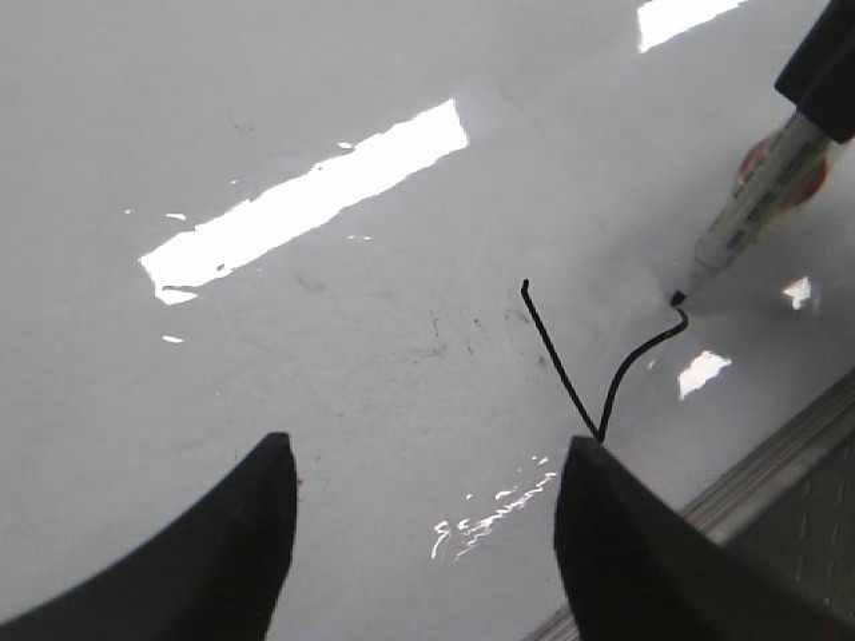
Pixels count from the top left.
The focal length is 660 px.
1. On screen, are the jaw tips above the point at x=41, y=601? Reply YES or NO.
YES
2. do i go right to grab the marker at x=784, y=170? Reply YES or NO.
YES
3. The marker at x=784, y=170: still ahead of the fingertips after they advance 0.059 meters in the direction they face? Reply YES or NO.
YES
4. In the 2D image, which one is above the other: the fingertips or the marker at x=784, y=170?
the marker at x=784, y=170
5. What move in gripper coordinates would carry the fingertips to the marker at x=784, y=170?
0.127 meters right, 0.031 meters up, 0.134 meters forward
